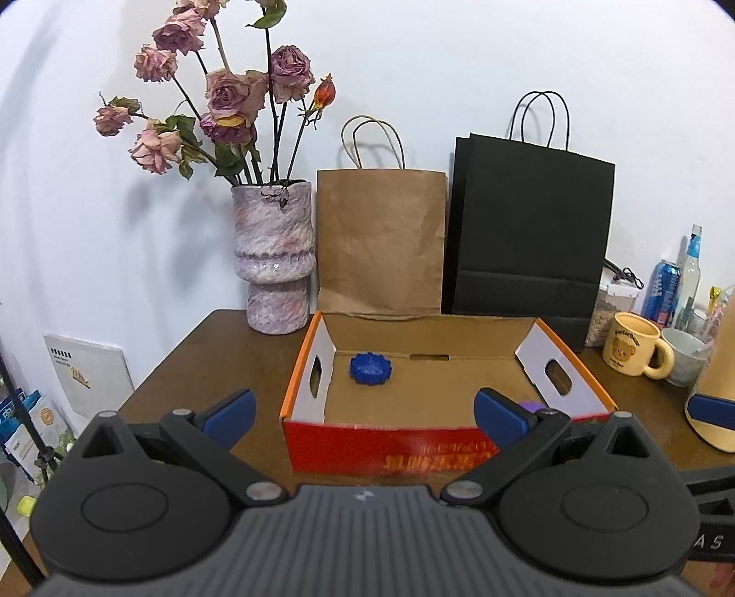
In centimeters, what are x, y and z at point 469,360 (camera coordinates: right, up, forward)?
(15.7, -8.1, 49.8)

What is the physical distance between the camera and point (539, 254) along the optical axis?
0.471 metres

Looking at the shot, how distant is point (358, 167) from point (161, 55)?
377 mm

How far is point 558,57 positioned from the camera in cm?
42.9

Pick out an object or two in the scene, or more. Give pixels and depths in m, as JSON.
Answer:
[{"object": "brown paper carrier bag", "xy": [379, 244], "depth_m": 0.531}, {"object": "cream bear-print mug", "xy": [636, 345], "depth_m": 0.425}, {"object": "dark brown wooden table", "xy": [193, 363], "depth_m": 0.462}, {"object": "open red-and-orange cardboard box", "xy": [391, 443], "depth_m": 0.274}, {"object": "black paper carrier bag", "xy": [533, 239], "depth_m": 0.464}]

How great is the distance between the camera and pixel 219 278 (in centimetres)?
64.6

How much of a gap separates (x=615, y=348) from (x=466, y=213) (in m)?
0.343

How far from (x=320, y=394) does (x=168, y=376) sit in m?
0.233

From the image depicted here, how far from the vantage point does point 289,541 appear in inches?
1.78

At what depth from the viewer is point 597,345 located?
52.8cm

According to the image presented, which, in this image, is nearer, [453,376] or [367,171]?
[453,376]

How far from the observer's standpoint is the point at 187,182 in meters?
0.574

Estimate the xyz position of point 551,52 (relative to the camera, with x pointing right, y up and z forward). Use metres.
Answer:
(0.340, 0.465, 0.427)

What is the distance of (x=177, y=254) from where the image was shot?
632 mm

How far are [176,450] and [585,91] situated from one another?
741 millimetres

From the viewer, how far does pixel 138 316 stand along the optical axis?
0.698 meters

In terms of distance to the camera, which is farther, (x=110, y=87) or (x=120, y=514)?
(x=110, y=87)

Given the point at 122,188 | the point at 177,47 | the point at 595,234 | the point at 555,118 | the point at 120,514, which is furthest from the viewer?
the point at 122,188
